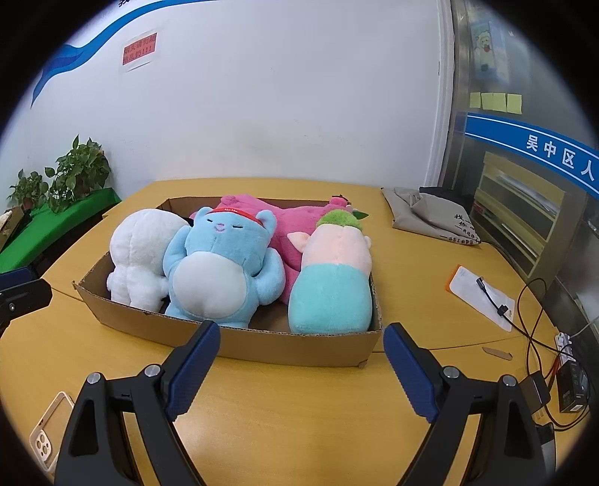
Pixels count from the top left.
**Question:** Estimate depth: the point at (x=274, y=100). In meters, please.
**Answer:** 0.747 m

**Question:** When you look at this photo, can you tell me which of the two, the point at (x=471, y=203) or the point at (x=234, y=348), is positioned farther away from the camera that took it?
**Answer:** the point at (x=471, y=203)

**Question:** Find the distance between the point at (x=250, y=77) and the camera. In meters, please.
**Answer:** 0.686 m

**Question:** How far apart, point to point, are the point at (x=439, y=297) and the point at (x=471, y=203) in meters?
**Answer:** 0.631 m

